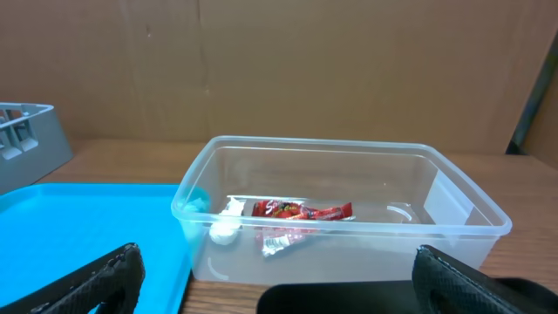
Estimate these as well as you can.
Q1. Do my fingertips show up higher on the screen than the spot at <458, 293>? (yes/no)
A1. Yes.

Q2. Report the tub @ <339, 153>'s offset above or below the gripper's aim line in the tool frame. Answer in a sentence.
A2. The up/down offset of the tub @ <339, 153> from the tool axis, in the tool frame, is 0.097 metres down.

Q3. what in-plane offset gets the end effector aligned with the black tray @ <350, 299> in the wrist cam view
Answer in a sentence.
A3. For the TCP to aim directly at the black tray @ <350, 299>, the required in-plane correction is 0.067 metres right and 0.155 metres down.

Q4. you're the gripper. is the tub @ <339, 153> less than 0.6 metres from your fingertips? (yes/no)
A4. yes

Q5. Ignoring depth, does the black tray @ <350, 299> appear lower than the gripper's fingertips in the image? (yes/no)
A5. Yes.

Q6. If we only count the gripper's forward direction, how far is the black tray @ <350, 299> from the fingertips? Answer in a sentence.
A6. For the fingertips to be even with the black tray @ <350, 299>, the arm must advance 0.108 metres.

